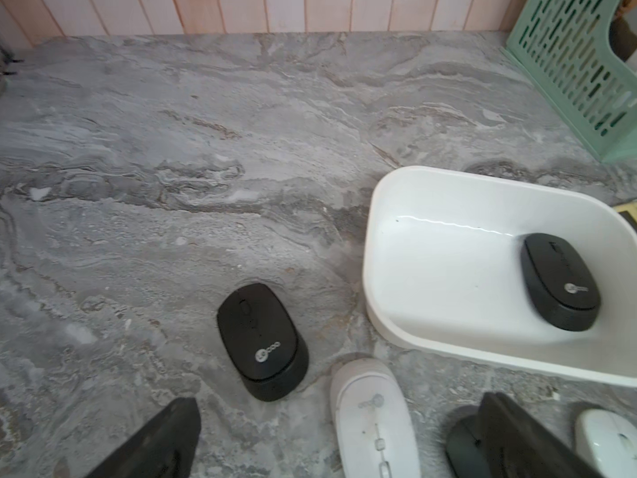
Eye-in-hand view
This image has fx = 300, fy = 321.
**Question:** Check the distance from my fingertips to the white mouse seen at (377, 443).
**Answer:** 0.14m

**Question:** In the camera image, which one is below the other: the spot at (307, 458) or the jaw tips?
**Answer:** the spot at (307, 458)

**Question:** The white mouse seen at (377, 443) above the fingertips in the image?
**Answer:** no

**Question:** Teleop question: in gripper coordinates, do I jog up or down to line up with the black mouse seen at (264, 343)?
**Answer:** down

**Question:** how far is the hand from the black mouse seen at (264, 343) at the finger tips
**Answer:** 0.16m

